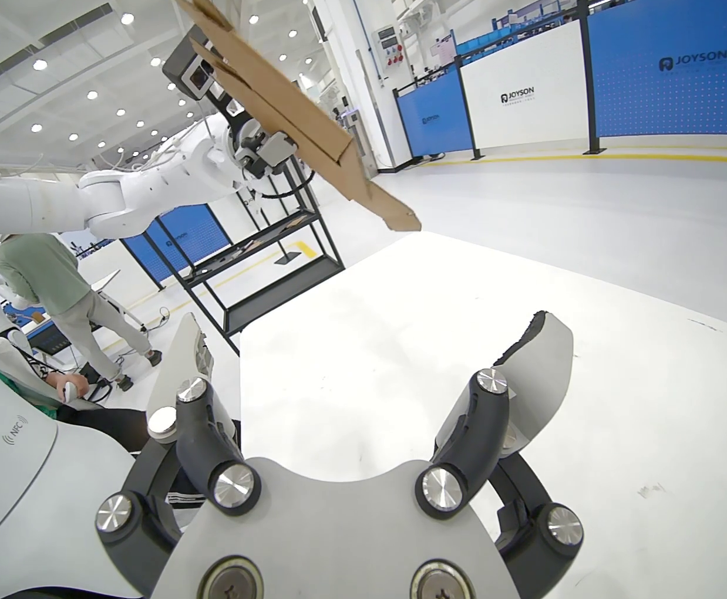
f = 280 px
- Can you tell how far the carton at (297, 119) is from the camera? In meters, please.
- 0.195 m
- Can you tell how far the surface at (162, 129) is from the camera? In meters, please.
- 4.823 m
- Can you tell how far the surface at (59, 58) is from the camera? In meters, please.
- 3.064 m
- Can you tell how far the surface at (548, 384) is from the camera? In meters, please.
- 0.080 m
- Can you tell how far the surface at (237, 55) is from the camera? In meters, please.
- 0.148 m
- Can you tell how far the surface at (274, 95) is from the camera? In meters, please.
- 0.174 m
